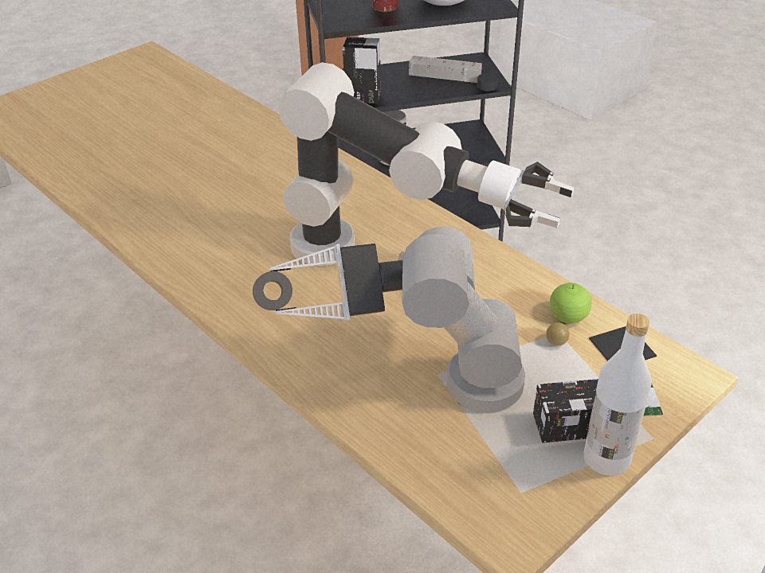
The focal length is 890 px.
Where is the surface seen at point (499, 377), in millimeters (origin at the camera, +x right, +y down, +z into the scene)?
(194, 152, 1486)

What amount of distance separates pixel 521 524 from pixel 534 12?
9.342 ft

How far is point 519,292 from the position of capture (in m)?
1.766

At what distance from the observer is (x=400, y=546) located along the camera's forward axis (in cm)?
213.9

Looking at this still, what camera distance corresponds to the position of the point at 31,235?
3111mm

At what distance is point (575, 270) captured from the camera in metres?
2.917

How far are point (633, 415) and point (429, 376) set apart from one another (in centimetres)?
39.2

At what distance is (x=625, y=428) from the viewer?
4.425 ft

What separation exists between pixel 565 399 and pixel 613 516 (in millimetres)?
880

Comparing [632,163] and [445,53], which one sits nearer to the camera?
[632,163]

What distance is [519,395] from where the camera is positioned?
154.3cm

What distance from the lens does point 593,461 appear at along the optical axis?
1422mm

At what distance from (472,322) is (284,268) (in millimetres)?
318

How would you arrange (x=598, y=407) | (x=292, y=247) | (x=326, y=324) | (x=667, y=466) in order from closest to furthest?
(x=598, y=407) → (x=326, y=324) → (x=292, y=247) → (x=667, y=466)

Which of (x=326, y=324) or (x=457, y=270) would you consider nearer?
(x=457, y=270)

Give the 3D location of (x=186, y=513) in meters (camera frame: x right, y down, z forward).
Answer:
(-0.486, 0.565, 2.220)

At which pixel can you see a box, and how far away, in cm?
[564, 410], 143.2 cm

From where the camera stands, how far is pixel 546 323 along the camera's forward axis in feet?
5.566
